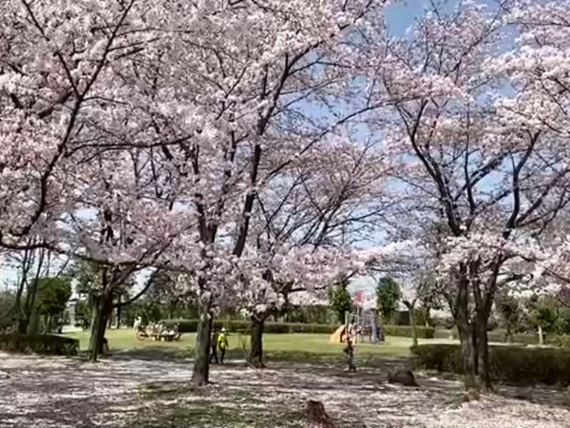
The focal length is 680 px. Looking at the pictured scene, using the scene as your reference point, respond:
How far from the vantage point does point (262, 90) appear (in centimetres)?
1198

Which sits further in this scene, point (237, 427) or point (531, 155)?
point (531, 155)

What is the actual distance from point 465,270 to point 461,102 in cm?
324

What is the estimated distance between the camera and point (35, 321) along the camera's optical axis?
1123 inches

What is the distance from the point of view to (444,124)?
41.7 ft

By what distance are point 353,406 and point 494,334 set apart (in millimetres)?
24610

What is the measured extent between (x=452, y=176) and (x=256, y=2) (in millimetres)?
7771

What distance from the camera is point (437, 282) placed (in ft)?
46.9

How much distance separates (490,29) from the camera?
1248 cm

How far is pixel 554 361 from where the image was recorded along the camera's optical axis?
16221 mm

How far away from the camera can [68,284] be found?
103ft

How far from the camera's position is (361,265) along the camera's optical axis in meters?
12.2

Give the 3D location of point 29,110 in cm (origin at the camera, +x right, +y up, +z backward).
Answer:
(-234, 94, -626)

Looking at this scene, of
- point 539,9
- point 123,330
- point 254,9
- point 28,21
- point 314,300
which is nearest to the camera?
point 28,21

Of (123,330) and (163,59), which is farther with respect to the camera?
(123,330)

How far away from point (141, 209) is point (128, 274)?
747cm

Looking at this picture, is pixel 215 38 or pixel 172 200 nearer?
pixel 215 38

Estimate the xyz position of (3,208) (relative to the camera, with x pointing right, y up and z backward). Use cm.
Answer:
(-272, 5, -659)

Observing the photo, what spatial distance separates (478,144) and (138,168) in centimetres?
720

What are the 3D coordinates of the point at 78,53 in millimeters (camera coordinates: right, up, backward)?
(-1791, 1388, -5919)

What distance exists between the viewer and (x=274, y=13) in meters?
7.10

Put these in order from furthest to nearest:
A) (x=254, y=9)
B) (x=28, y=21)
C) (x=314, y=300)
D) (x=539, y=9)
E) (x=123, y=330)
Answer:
(x=123, y=330) → (x=314, y=300) → (x=539, y=9) → (x=254, y=9) → (x=28, y=21)

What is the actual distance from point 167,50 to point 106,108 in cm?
99
